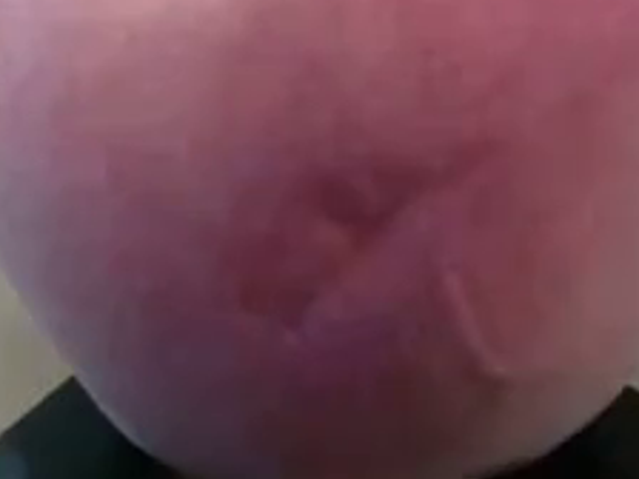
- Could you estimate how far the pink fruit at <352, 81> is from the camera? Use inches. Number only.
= 2.4
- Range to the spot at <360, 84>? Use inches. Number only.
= 2.4
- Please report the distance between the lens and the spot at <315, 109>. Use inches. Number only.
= 2.4
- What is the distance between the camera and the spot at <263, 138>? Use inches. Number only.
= 2.4
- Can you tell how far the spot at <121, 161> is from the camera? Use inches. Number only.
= 2.5
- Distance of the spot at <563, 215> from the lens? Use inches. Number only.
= 2.6
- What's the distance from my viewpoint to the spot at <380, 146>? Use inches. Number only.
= 2.4
